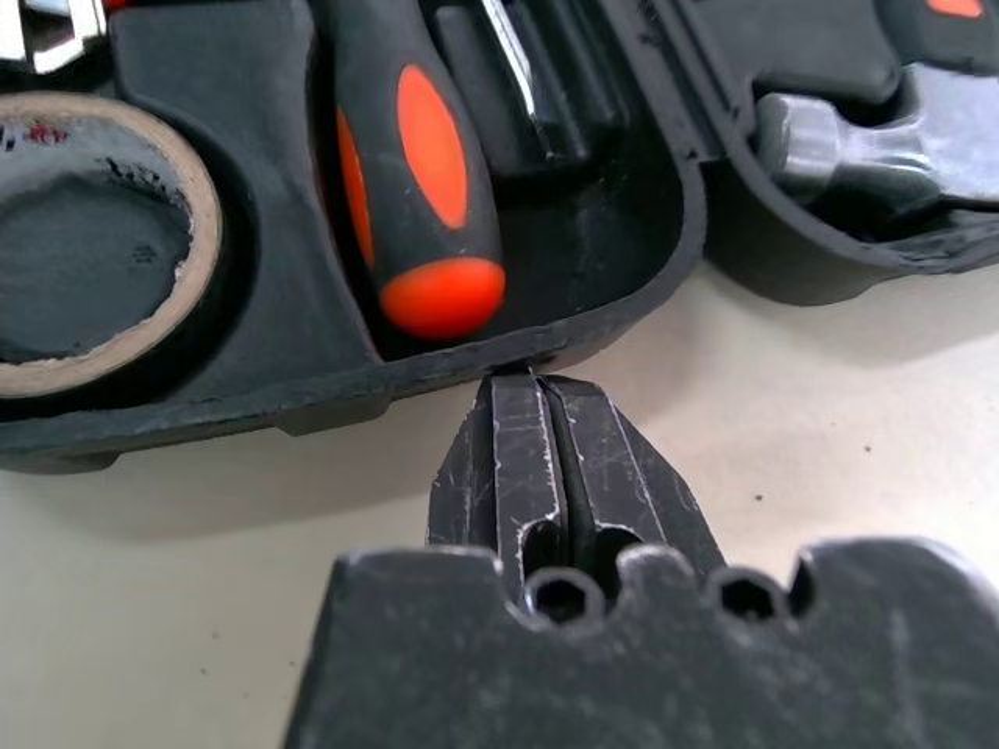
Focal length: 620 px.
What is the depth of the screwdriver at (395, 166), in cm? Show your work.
True size ≈ 2.6 cm
Opposite edges: (343, 177), (481, 150)
Size in the image = √((481 − 343)² + (177 − 150)²) = 141 px
Depth = focal length × true size ÷ size in the image = 620 × 2.6 ÷ 141 = 11.4 cm
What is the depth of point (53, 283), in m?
0.100
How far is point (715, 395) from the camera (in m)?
0.125
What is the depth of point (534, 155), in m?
0.124
